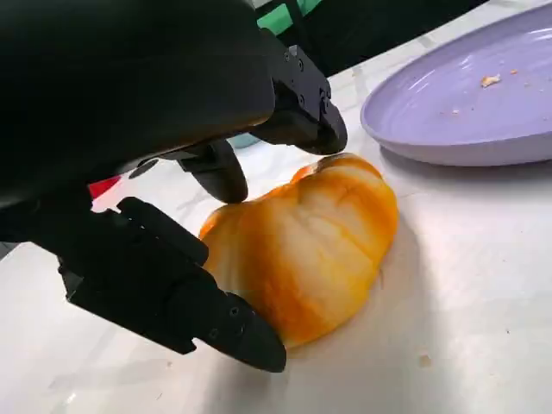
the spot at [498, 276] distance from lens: 0.13 m
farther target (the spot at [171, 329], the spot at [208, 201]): the spot at [208, 201]
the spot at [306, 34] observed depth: 0.74 m
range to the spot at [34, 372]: 0.23 m
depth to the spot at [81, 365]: 0.21 m
